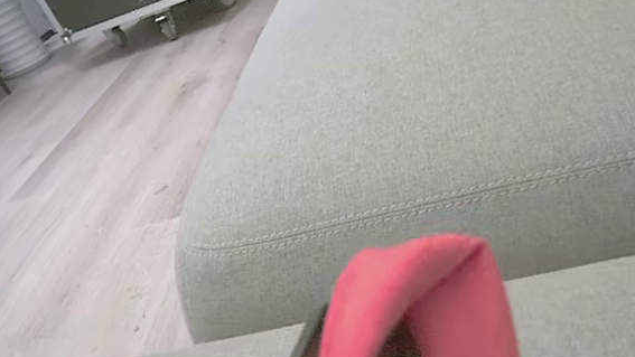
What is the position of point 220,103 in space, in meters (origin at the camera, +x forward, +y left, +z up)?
(1.688, 0.284, 0.214)

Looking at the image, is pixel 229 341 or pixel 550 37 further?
pixel 550 37

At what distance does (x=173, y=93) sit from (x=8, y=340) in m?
1.032

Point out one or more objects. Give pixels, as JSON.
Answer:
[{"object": "red cloth", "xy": [439, 312]}]

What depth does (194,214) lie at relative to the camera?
1.622 feet

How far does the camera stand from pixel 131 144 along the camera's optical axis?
1655 millimetres

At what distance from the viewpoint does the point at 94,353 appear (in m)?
0.936

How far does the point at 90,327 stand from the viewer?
3.287 feet

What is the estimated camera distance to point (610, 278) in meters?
0.247

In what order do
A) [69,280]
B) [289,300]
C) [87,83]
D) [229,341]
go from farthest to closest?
[87,83] → [69,280] → [289,300] → [229,341]

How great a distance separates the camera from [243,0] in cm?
260.4

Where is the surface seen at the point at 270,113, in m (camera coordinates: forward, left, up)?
(0.556, 0.045, 0.062)

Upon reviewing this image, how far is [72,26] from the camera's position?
2459mm

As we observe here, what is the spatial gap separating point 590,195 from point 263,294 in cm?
25.9

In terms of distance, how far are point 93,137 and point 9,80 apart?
1474 millimetres

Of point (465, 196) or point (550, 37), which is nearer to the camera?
point (465, 196)

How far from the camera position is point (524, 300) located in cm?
25.4

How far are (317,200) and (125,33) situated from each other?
2.712 metres
